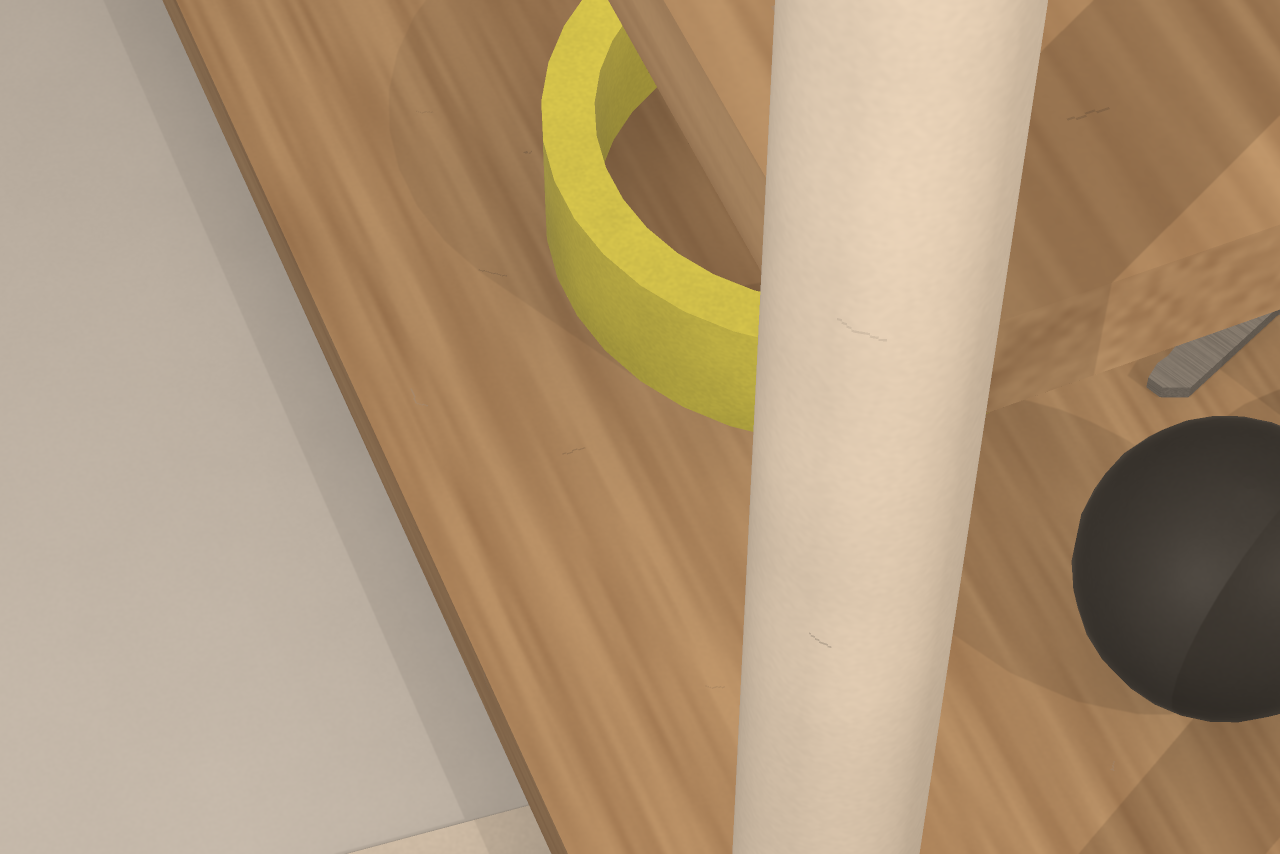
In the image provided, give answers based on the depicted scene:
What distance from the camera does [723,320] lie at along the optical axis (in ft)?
1.555

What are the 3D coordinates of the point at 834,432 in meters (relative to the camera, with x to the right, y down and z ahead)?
(0.014, 0.000, 0.239)

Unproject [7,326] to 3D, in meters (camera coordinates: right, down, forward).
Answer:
(-0.102, -0.016, 0.521)

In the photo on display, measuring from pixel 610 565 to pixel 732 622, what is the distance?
0.020 m

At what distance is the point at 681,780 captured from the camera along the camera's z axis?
0.457m

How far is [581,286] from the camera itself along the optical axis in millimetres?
497

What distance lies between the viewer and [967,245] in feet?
0.727

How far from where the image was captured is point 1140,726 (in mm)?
462

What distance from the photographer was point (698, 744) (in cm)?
46.0

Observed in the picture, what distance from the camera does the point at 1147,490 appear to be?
1.442 feet

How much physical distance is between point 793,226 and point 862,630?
0.048 meters

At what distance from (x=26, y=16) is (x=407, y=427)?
0.396ft

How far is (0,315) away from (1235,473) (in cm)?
20.4

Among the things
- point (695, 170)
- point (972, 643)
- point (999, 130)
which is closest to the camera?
point (999, 130)

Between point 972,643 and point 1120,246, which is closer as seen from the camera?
point 1120,246

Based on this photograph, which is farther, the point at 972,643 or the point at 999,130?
the point at 972,643

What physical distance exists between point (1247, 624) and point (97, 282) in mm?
200

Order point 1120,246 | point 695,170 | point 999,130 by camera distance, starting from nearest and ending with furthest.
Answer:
point 999,130, point 1120,246, point 695,170

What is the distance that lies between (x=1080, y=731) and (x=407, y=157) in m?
0.147

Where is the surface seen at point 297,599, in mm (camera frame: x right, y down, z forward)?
(-52, 26, 491)

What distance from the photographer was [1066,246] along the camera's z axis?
0.828 ft

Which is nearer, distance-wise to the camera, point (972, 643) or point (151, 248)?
point (972, 643)

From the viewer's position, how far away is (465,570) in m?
0.477
